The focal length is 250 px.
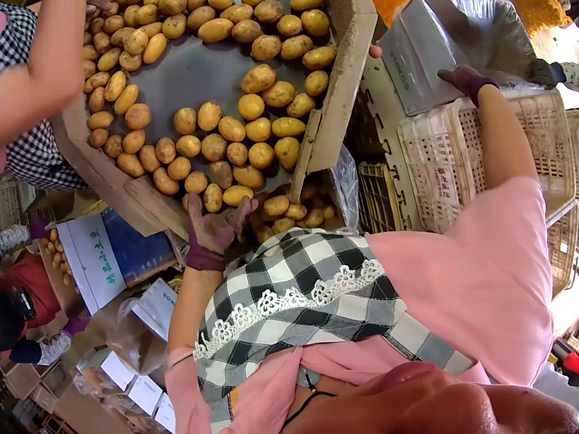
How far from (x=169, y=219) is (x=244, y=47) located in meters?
0.333

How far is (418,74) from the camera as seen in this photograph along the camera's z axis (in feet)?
1.482

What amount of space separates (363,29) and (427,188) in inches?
18.13

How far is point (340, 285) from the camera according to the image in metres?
0.218

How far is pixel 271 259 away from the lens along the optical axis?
28.9 cm

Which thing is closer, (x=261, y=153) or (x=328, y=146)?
(x=328, y=146)

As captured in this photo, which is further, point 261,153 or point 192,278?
point 261,153

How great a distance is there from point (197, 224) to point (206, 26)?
343 mm

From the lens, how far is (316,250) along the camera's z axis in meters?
0.263

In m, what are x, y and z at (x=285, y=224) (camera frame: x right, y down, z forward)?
(-0.009, 0.019, 0.606)

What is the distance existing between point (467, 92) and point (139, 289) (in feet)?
5.016

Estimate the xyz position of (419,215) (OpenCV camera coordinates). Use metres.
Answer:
(0.396, -0.004, 0.681)

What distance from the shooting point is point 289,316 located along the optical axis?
0.206m

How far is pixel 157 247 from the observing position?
0.929m

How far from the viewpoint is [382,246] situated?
0.249 m

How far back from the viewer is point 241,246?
68.3cm

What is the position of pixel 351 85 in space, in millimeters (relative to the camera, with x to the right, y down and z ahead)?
(87, -193, 315)

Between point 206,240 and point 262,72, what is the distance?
29.1 cm

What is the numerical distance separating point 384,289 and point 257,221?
45.2cm

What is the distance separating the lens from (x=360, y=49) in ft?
0.964
